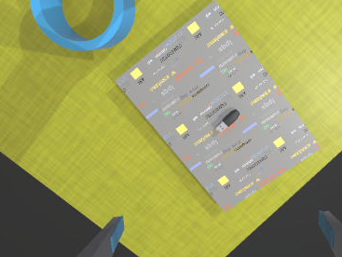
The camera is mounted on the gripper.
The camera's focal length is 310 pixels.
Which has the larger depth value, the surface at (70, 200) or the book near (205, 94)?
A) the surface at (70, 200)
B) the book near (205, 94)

A

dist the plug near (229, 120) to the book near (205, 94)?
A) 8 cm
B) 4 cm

B

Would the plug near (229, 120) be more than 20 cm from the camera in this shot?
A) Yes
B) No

A

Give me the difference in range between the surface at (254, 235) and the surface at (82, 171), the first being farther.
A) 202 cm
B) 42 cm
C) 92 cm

C

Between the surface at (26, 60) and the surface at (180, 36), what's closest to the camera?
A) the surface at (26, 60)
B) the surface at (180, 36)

B

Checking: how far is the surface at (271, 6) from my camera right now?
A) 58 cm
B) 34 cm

B

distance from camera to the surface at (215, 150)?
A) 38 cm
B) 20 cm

A

